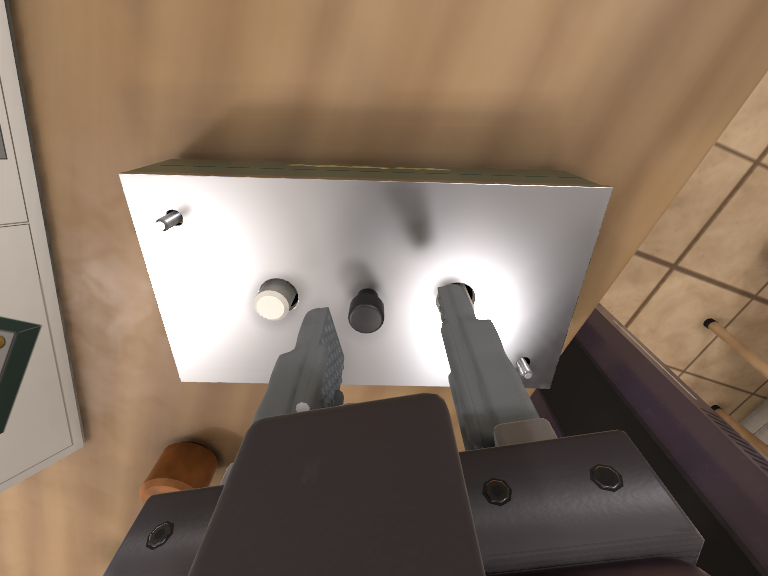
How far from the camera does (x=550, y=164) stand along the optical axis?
0.215 m

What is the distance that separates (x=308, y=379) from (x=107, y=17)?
0.694 ft

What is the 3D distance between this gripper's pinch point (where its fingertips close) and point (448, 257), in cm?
5.2

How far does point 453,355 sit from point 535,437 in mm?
36

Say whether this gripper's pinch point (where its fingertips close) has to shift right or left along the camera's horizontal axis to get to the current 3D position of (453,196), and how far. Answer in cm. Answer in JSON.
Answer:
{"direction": "right", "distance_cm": 3.1}

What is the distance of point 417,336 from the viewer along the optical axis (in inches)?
8.21

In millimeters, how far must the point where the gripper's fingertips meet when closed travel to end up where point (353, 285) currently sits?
43

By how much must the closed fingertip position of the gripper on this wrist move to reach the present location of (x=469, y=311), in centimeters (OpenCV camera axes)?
(2.8, -0.7, -2.9)

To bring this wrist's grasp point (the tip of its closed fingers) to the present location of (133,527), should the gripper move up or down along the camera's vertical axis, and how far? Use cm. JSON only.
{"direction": "down", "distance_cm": 3.0}

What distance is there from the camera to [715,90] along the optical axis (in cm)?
19.7

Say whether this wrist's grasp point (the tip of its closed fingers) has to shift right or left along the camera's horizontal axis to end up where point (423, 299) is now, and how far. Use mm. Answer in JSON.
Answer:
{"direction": "right", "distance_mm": 20}

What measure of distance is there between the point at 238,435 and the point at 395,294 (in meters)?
0.223

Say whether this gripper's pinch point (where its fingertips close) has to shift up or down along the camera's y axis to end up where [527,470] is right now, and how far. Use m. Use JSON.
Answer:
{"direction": "down", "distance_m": 0.016}

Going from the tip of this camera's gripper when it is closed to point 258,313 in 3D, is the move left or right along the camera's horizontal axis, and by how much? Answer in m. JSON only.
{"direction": "left", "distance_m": 0.067}

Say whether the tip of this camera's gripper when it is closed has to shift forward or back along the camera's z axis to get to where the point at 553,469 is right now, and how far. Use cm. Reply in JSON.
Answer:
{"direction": "back", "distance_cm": 9.5}

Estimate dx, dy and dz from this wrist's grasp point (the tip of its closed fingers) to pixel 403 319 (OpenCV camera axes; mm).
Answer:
(9, 2, 46)

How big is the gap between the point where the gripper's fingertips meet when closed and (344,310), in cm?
4.9

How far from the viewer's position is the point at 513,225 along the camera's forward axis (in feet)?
0.584

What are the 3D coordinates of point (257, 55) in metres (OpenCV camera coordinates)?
(-0.066, -0.121, 0.189)

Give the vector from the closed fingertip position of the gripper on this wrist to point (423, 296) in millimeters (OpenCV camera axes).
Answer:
(19, -11, 39)
